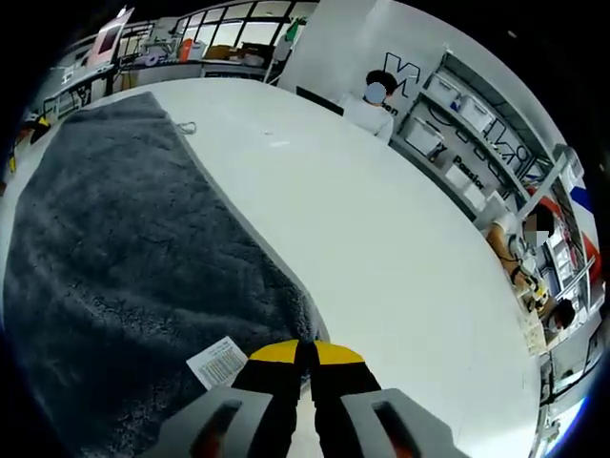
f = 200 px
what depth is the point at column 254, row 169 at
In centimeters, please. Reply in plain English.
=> Close to 24 cm.
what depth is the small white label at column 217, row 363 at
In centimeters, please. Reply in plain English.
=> Close to 9 cm.
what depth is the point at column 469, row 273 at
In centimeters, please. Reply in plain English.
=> Close to 32 cm.
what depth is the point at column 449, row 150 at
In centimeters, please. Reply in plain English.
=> Close to 159 cm.
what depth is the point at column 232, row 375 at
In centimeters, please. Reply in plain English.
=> Close to 9 cm.
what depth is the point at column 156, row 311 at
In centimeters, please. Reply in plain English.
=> Close to 9 cm.
